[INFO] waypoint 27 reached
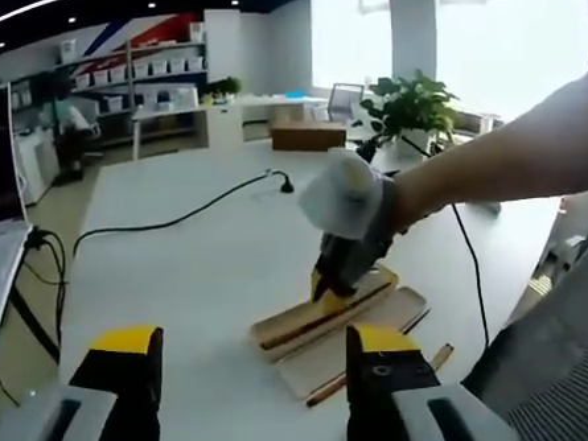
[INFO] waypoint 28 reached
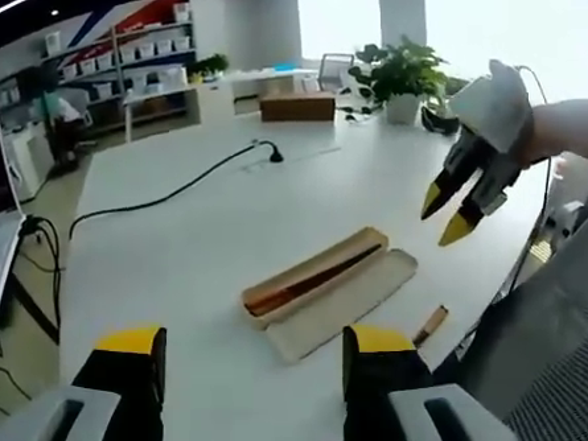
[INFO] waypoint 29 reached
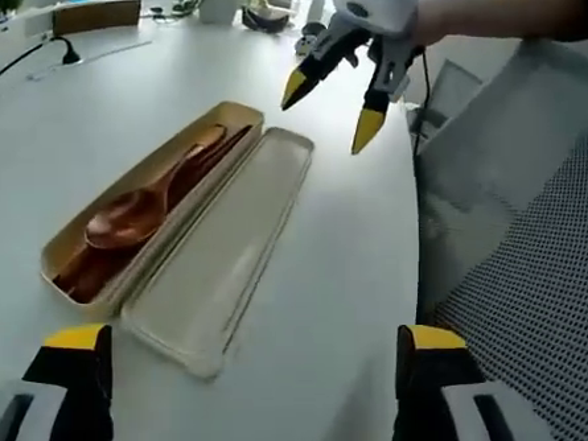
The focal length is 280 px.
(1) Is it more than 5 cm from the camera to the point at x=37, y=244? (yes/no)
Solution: yes
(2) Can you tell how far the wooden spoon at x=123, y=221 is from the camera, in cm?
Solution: 13.6 cm
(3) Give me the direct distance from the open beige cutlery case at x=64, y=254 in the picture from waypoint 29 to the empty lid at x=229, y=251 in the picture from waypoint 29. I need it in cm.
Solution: 10.2 cm
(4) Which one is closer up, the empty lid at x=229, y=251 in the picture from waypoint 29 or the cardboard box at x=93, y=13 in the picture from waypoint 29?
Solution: the empty lid
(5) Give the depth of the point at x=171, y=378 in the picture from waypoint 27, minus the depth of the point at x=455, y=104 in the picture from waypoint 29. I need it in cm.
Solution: -96.6 cm
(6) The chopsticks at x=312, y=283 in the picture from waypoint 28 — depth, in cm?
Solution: 36.8 cm
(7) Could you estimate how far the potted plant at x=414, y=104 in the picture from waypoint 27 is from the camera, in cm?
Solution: 95.5 cm
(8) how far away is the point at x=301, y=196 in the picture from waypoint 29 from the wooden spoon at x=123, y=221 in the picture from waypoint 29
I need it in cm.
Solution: 13.9 cm
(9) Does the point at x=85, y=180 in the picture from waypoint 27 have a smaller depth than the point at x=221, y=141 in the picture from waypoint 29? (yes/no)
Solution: no
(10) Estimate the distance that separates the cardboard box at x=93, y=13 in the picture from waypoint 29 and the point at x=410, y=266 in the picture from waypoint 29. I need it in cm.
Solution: 99.0 cm
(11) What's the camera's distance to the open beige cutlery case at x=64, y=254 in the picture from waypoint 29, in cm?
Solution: 11.5 cm
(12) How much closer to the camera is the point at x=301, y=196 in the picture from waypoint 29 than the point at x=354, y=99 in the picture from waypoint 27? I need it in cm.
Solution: 277.8 cm
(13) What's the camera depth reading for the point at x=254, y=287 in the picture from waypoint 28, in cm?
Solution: 34.4 cm
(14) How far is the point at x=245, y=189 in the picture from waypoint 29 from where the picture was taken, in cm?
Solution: 21.4 cm
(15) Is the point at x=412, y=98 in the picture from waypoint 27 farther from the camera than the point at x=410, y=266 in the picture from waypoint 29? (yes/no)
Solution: yes
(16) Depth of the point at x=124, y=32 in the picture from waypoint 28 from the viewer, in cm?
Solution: 361.6 cm
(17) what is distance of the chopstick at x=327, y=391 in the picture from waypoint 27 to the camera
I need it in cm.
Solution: 27.0 cm
